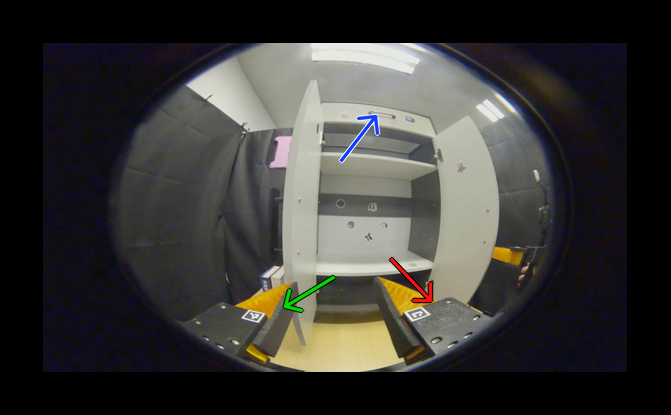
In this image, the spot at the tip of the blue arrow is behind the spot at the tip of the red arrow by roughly 28 cm.
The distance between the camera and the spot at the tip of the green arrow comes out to 8 cm.
